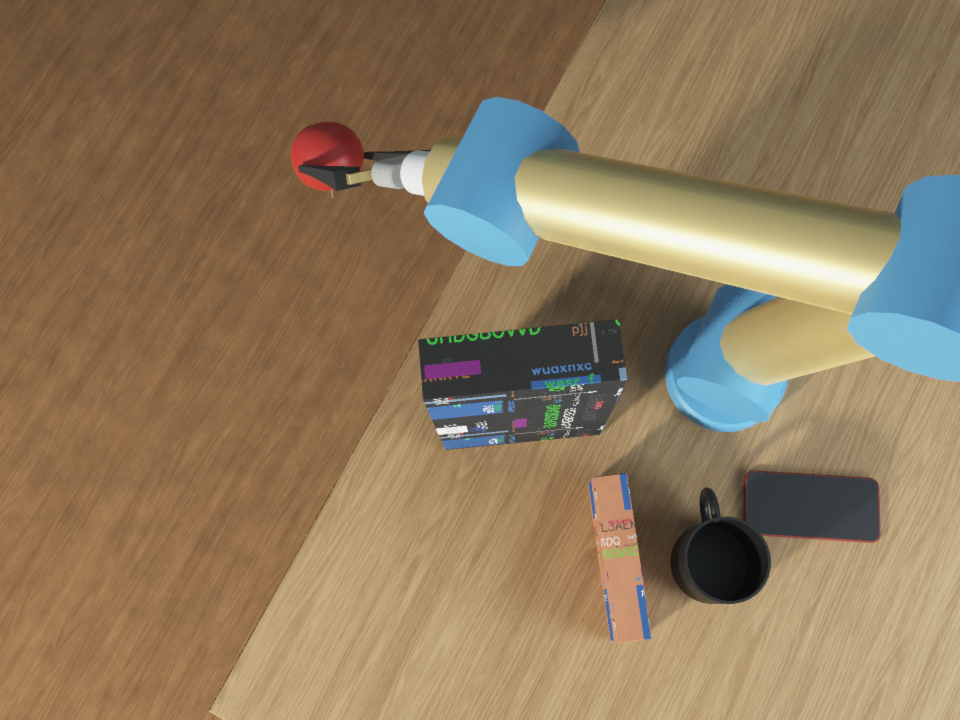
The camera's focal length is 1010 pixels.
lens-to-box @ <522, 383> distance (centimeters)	90.7
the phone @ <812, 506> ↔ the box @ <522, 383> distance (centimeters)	45.4
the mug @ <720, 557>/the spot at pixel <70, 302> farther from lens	spot at pixel <70, 302>
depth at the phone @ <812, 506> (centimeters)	116.2
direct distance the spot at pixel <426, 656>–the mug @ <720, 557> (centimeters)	35.5
